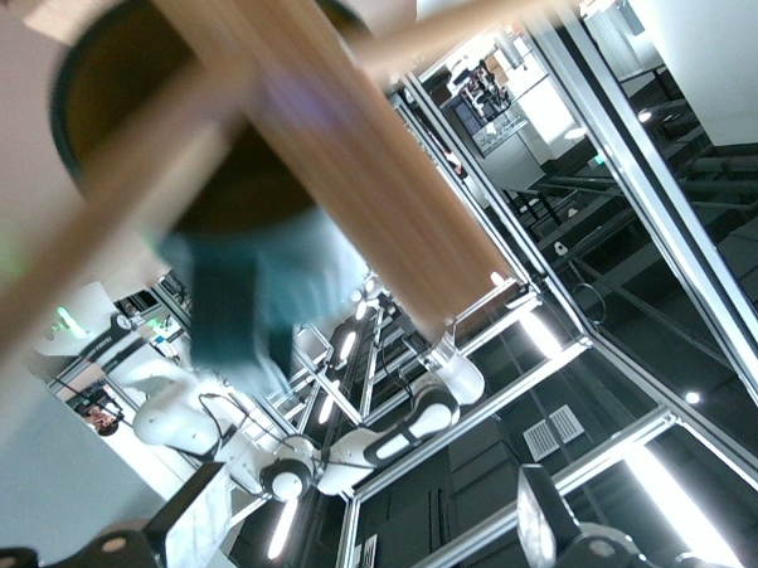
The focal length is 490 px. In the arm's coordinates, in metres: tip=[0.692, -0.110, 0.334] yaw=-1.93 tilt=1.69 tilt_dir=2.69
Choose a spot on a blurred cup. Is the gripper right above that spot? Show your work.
Blurred cup: at (253, 304)
Where the gripper would land: (243, 353)
Error right in the picture ≈ 0.014 m
Error up in the picture ≈ 0.001 m
Picture right, in the arm's axes = (cos(yaw), sin(yaw)) = (cos(-1.93), sin(-1.93)) = (-0.352, -0.936)
Picture up, in the arm's axes = (-sin(yaw), cos(yaw)) = (0.936, -0.352)
Move = error right * picture right + error up * picture up = 0.014 * (-0.352, -0.936) + 0.001 * (0.936, -0.352) = (-0.004, -0.013) m
Goal = tip + move = (0.692, -0.110) + (-0.004, -0.013) = (0.688, -0.123) m
Distance to move = sqrt((-0.004)^2 + (-0.013)^2) = 0.014 m
Lined up (within 0.02 m)? 0.014 < 0.02, so yes
